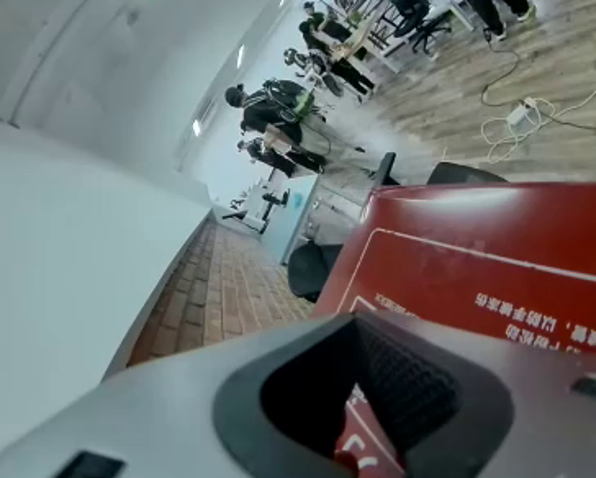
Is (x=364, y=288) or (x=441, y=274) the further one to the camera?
(x=364, y=288)

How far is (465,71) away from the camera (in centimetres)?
157.5

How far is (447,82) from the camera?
5.767 feet

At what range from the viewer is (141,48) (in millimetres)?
2116

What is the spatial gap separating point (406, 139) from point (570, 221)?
242.8 cm

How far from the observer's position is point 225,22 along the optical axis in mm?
2321

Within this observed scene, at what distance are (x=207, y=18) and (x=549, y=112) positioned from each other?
3.543 metres

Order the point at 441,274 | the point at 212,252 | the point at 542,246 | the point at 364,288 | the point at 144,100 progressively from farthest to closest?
the point at 144,100
the point at 212,252
the point at 364,288
the point at 441,274
the point at 542,246

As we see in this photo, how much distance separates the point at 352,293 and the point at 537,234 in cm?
10.5

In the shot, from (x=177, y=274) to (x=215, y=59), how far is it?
2.837m

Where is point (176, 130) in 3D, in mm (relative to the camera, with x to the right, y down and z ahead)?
(-1589, -1298, 2857)

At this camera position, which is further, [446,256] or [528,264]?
[446,256]

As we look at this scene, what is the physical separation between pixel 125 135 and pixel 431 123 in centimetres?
340.8

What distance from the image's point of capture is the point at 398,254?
0.123 metres

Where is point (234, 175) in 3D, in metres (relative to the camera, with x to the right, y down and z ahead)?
(-1.041, -0.991, 3.937)

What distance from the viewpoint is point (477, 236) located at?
0.272ft

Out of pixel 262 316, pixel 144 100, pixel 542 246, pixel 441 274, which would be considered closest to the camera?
pixel 542 246

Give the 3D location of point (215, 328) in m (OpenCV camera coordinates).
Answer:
(-0.245, 0.263, 0.732)

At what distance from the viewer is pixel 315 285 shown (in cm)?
92.8

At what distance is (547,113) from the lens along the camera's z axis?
89.5 centimetres

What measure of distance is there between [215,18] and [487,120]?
10.431 ft

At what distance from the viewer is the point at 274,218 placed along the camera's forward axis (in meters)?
2.798

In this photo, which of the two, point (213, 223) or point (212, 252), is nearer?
point (212, 252)
